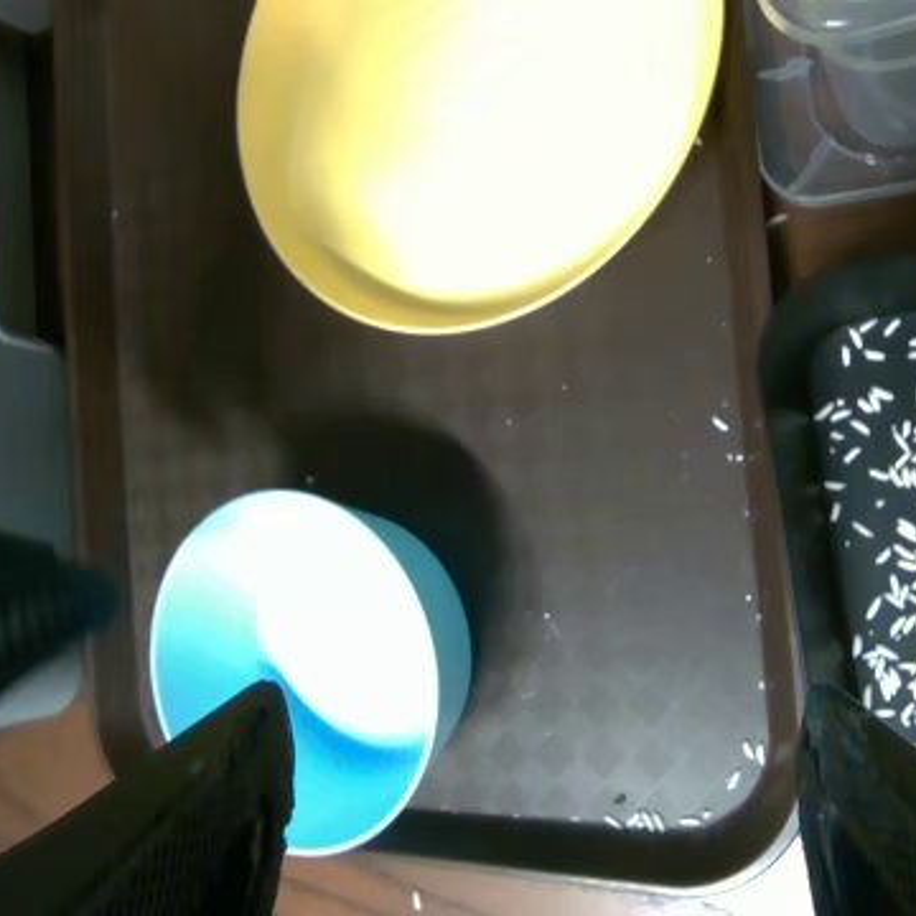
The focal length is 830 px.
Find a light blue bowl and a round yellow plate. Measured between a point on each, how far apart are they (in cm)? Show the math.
Light blue bowl: pixel (306, 596), depth ≈ 32.1 cm
Round yellow plate: pixel (466, 128), depth ≈ 29.6 cm
Offset across the image ≈ 18.4 cm
Depth offset = 32.1 − 29.6 = 2.5 cm
Total distance = √(offset across the image² + depth offset²) = √(18.4² + 2.5²) = 18.6 cm
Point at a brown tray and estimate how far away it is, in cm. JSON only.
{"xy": [522, 436], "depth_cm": 28.8}
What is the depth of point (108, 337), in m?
0.371
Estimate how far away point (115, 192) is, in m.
0.371
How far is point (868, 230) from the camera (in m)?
0.243
